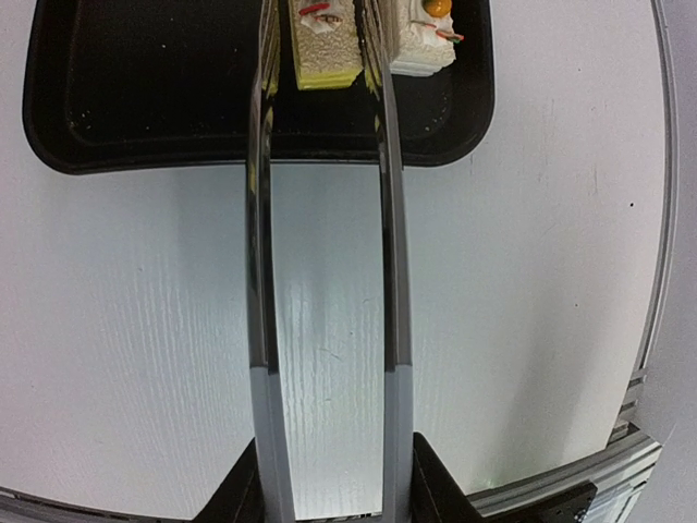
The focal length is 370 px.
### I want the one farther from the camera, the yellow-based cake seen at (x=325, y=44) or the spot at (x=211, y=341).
spot at (x=211, y=341)

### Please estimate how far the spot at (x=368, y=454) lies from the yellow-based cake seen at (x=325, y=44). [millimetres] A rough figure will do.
238

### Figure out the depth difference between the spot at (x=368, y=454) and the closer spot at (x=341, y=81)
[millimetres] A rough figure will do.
67

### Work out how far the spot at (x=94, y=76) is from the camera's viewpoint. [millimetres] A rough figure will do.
154

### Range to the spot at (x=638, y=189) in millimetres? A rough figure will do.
219

